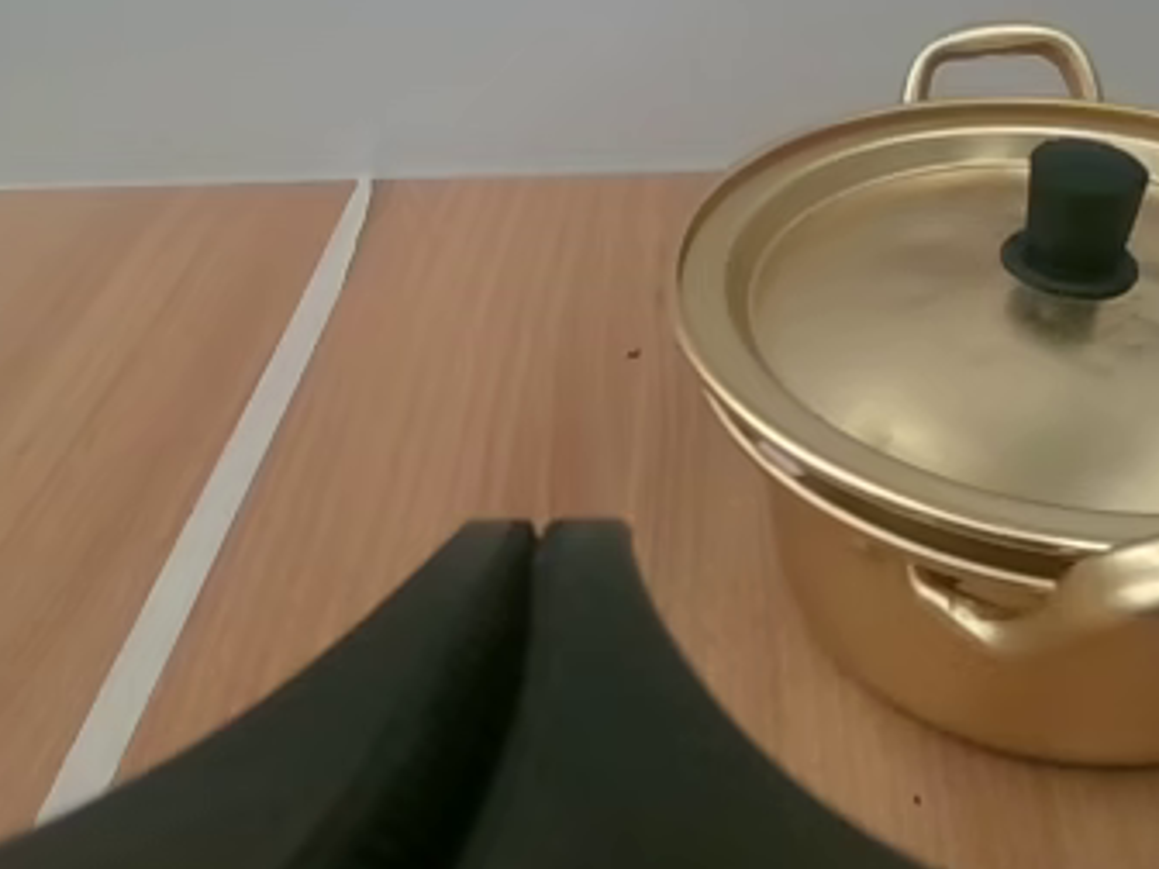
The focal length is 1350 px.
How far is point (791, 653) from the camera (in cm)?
29.9
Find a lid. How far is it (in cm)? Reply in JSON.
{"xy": [1022, 322], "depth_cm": 26.8}
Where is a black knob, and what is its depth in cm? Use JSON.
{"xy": [1081, 194], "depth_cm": 26.4}
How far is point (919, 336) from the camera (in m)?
0.271
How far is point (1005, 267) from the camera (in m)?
0.284
